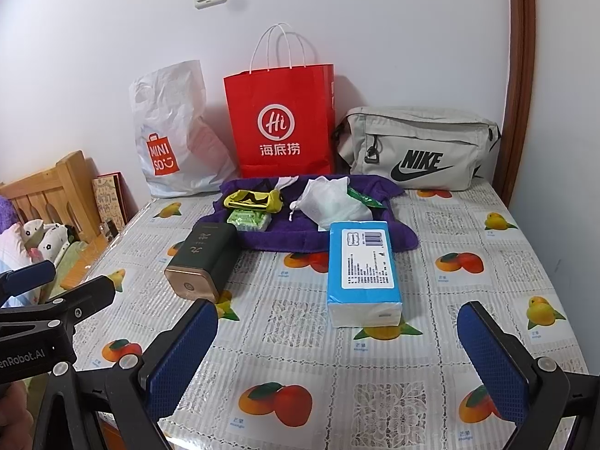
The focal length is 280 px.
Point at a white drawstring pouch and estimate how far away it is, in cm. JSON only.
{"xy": [332, 200], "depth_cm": 48.6}
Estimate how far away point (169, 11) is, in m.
0.510
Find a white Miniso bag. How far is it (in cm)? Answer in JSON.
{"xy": [172, 134], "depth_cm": 52.0}
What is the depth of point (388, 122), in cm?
57.9
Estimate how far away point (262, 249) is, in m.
0.464
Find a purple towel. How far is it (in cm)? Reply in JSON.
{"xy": [286, 237], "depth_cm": 45.3}
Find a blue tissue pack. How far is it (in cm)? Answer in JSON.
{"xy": [363, 271], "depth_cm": 35.2}
